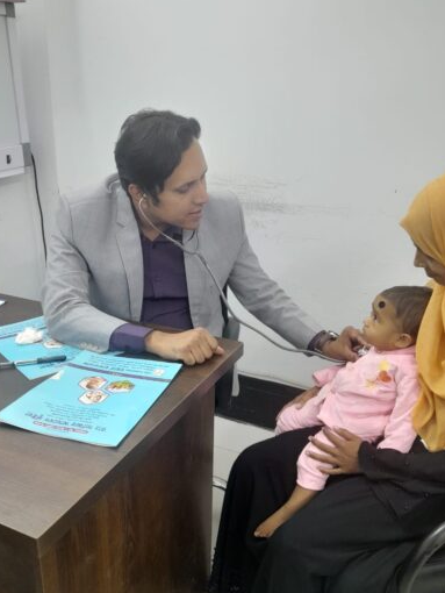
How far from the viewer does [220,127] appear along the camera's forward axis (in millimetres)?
2211

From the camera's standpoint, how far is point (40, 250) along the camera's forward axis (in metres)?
2.68

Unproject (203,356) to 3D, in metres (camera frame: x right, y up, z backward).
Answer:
(-0.04, -0.13, -1.14)

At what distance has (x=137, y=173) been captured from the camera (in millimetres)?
1357

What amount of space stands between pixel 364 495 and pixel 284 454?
0.28 m

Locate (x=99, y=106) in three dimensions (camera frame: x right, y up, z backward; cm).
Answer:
(-57, 87, -243)

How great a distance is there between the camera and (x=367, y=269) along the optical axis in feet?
6.93

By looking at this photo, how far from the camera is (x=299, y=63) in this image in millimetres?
1993

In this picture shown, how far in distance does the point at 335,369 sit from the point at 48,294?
0.77 m

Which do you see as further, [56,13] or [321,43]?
[56,13]

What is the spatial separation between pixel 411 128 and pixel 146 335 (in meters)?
1.28

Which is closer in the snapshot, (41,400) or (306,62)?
(41,400)

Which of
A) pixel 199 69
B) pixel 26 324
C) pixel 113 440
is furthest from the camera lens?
pixel 199 69

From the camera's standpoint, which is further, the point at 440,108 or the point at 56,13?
the point at 56,13

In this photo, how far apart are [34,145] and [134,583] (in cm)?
209

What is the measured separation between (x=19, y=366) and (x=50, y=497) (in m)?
0.42

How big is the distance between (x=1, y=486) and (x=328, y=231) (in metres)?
1.67

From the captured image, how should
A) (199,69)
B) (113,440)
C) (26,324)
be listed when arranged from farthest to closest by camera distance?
(199,69) → (26,324) → (113,440)

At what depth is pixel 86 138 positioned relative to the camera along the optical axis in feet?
8.23

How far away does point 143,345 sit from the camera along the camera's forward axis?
117 centimetres

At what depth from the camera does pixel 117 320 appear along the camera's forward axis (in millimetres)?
1230

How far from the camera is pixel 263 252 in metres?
2.31

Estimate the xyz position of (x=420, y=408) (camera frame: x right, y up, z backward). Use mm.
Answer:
(411, -234, -1104)
